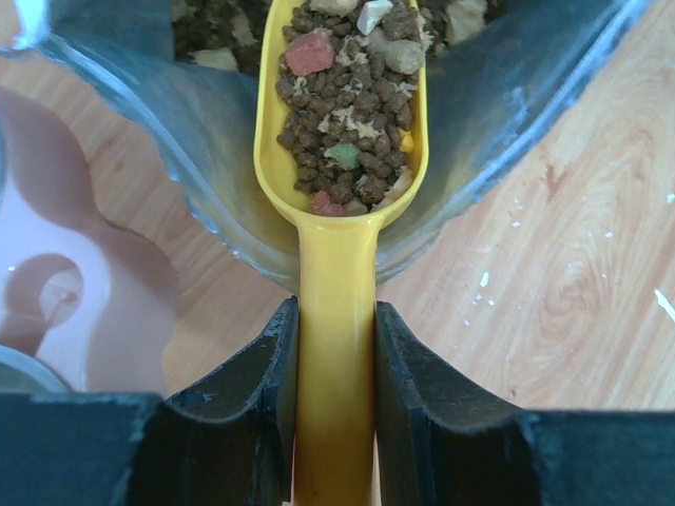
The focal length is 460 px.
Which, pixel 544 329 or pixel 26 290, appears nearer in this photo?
pixel 26 290

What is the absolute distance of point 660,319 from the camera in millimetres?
248

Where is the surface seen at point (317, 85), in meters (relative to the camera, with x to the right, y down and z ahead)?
(-0.007, -0.058, 0.158)

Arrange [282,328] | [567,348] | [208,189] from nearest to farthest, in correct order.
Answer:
[282,328] < [208,189] < [567,348]

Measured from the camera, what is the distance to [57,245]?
20.5 centimetres

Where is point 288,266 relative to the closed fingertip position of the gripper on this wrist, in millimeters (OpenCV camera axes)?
(-18, -14, 6)

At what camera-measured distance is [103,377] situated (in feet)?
0.652

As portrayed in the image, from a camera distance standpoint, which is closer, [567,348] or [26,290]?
[26,290]

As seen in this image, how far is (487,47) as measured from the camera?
19.4cm

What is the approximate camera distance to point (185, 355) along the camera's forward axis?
242 millimetres

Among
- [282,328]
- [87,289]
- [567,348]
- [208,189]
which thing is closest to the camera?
[282,328]

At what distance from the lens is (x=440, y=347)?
24.4cm

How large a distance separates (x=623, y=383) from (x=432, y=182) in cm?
17.0

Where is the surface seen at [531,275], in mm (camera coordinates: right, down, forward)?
(109, 13, 254)

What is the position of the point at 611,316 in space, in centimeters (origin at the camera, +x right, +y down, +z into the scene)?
(15.2, 3.5, 24.8)

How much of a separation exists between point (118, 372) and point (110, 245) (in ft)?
0.195

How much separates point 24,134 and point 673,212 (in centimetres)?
35.9

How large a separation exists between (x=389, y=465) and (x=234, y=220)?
8.9 cm

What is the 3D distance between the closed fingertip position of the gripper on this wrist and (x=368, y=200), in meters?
0.038

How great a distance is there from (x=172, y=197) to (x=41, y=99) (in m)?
0.107

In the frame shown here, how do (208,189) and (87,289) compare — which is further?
(87,289)

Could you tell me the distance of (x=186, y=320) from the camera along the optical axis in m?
0.247

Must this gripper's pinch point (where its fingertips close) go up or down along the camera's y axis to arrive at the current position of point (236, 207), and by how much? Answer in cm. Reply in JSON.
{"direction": "up", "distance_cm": 3.4}

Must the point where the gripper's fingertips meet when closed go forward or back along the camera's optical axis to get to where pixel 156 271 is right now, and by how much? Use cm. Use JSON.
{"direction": "forward", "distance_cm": 8.9}

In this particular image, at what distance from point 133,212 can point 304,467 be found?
0.201 metres

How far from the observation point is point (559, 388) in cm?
23.9

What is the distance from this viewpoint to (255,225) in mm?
155
